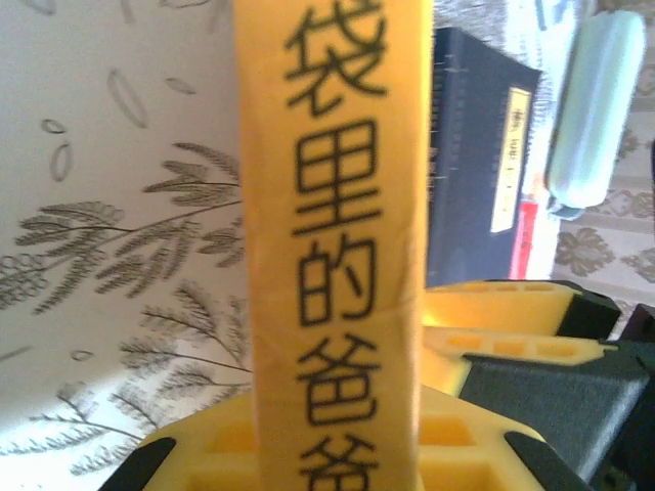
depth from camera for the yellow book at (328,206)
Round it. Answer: The camera is 0.04 m from the yellow book at (328,206).
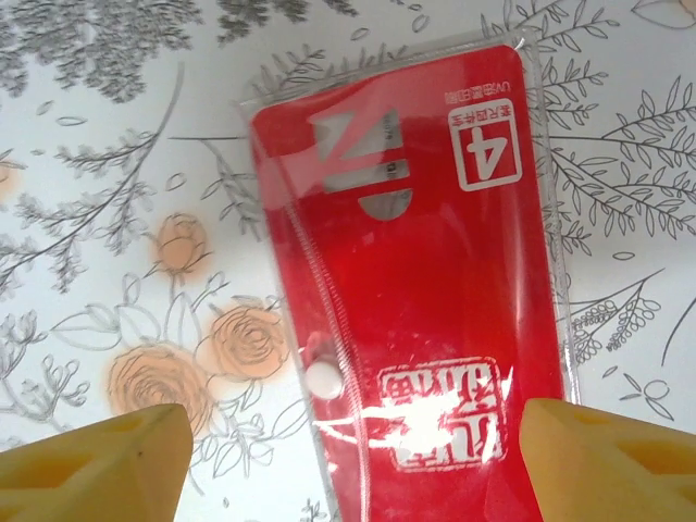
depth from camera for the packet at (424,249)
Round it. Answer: The camera is 0.12 m from the packet at (424,249).
